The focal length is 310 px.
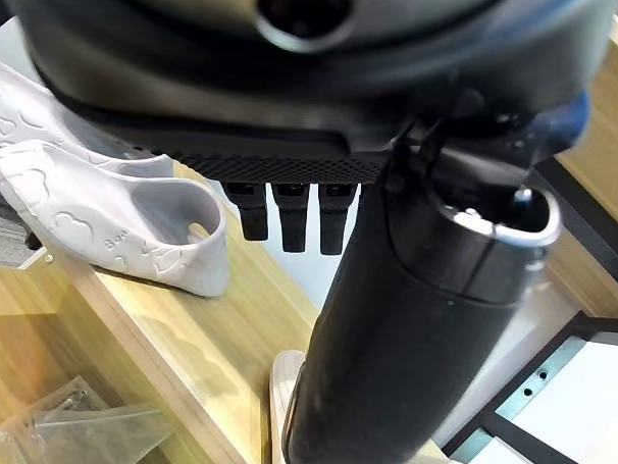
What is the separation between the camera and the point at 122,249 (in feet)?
0.64

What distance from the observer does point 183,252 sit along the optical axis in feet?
0.73

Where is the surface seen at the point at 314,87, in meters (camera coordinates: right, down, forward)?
(0.001, -0.022, 0.049)

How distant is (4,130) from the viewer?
19.6 cm

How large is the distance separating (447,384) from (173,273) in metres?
0.20

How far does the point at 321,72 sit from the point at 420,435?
0.09 metres

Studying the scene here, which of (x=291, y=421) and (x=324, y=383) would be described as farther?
(x=291, y=421)

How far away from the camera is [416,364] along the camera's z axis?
0.213 ft

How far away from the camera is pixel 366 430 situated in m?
0.08

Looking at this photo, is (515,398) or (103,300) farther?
(515,398)

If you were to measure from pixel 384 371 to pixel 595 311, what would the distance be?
2.009ft

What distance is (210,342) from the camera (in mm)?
225

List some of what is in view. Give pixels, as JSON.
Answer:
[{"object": "crumpled clear plastic bag", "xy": [74, 426]}]

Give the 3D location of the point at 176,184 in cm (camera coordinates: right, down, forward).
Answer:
(-10.7, -3.8, 25.9)

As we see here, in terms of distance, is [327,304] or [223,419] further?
[223,419]

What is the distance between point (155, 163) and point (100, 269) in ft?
0.41

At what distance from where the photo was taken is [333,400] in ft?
0.26

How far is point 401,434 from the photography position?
7.7 cm
